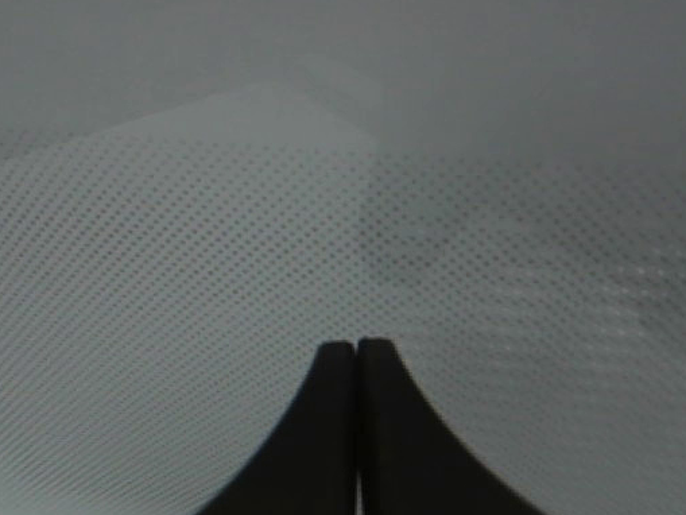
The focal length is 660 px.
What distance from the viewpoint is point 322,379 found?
10.2 cm

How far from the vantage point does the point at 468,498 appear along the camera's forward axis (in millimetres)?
72

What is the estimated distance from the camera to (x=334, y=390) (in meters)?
0.098

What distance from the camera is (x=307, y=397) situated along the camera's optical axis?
0.318 feet

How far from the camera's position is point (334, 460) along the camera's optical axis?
0.081 metres

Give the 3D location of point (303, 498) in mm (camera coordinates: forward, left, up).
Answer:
(73, 4, -26)

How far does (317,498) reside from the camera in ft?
0.240

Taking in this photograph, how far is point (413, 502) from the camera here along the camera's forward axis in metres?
0.071

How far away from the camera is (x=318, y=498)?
73mm

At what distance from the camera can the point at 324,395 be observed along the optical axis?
0.097 metres

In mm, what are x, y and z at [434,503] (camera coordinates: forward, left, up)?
(71, -10, -26)
